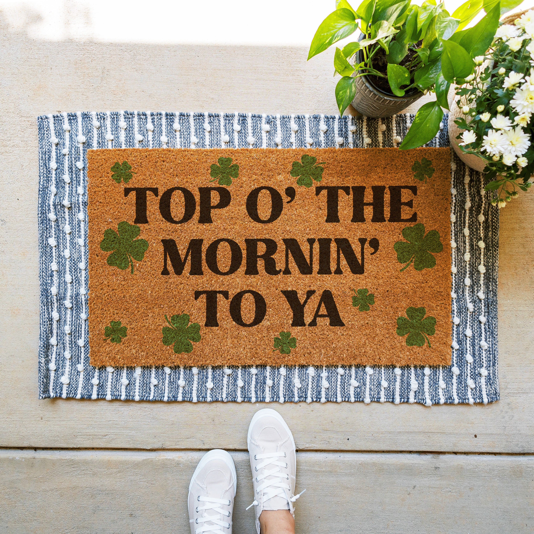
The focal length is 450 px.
- Camera distance of the dark metal planter pot at [378, 98]? Answer in centimetres.
- 84.0 cm
- Is point [475, 359] less than 50 cm from the camera?
- no
- Find the distance between the white canvas sneaker at [271, 462] and the camera. Answer in centimetres.
- 90.4 cm
- How far is point [125, 197] from me, looking through this camera? Answer in centimetres.
- 92.3 cm
- Give me the direct distance from the dark metal planter pot at [378, 98] to the white canvas sneaker at [271, 462]. Answer in centimetres.
- 73.3 cm
- At what distance from the camera does point [323, 1] appear? Answer in centimetres.
- 94.9 cm
